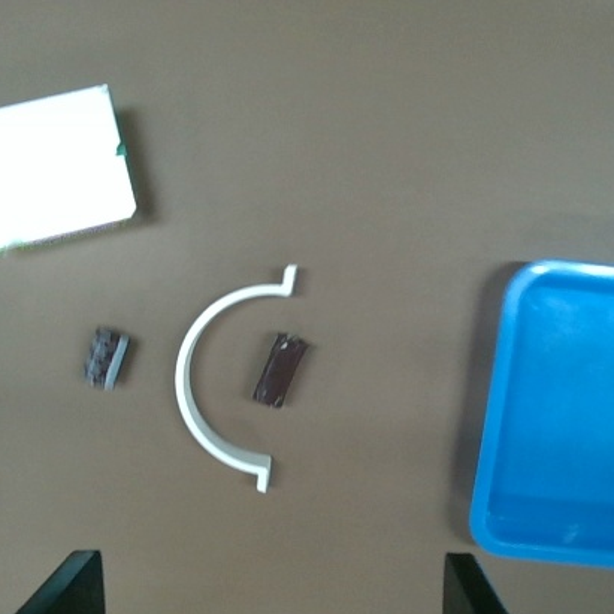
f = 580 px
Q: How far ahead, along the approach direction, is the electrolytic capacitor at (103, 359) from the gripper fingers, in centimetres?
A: 33.2
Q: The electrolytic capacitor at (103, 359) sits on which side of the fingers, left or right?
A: left
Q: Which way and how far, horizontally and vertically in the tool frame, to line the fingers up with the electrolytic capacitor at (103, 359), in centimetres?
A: left by 16.5, up by 3.8
